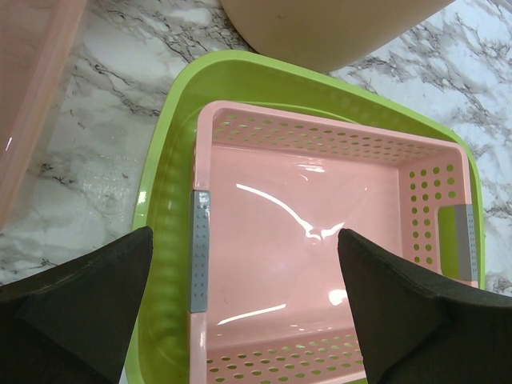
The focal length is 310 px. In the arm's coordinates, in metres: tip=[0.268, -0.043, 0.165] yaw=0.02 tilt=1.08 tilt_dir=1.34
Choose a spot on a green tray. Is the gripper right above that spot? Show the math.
Green tray: pixel (241, 76)
Going straight down, the gripper lands at: (205, 238)
Error right in the image: about 0.029 m
Error up in the image: about 0.130 m
Image right, in the arm's axes = (cos(yaw), sin(yaw)) = (cos(0.02), sin(0.02)) = (1.000, 0.020)
Image up, in the arm's axes = (-sin(yaw), cos(yaw)) = (-0.020, 1.000)
Move = error right * image right + error up * image up = 0.029 * (1.000, 0.020) + 0.130 * (-0.020, 1.000) = (0.026, 0.131) m
New position = tip + move = (0.268, -0.043) + (0.026, 0.131) = (0.294, 0.088) m
Distance to move = sqrt(0.026^2 + 0.131^2) = 0.134 m
Lined up (within 0.02 m)? 0.134 >= 0.02, so no
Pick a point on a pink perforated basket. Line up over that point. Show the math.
Pink perforated basket: pixel (289, 178)
Going straight down, the gripper lands at: (205, 238)
Error right in the image: about 0.112 m
Error up in the image: about 0.067 m
Image right, in the arm's axes = (cos(yaw), sin(yaw)) = (cos(0.02), sin(0.02)) = (1.000, 0.020)
Image up, in the arm's axes = (-sin(yaw), cos(yaw)) = (-0.020, 1.000)
Move = error right * image right + error up * image up = 0.112 * (1.000, 0.020) + 0.067 * (-0.020, 1.000) = (0.111, 0.069) m
New position = tip + move = (0.268, -0.043) + (0.111, 0.069) = (0.379, 0.026) m
Distance to move = sqrt(0.111^2 + 0.069^2) = 0.131 m
Lined up already (within 0.02 m)? 0.131 >= 0.02, so no
